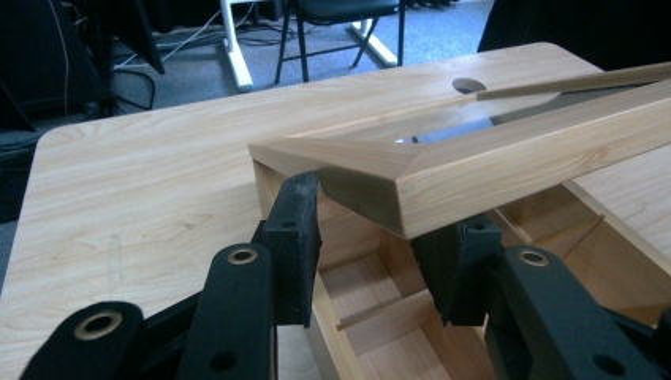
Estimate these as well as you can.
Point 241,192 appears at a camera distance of 34.3 centimeters.
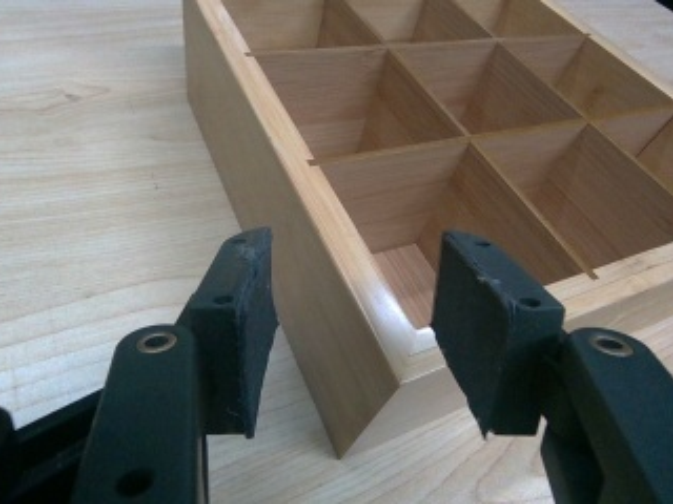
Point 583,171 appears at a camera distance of 21.7 centimeters.
